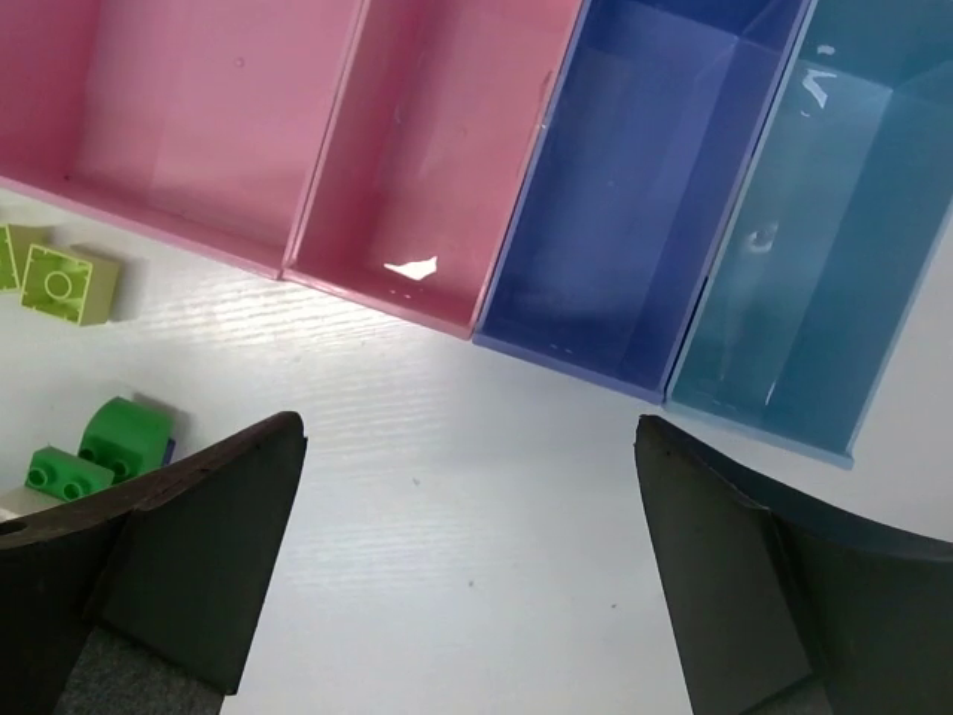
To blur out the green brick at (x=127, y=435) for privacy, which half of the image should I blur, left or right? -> left
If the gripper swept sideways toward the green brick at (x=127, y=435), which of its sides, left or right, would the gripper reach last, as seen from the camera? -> left
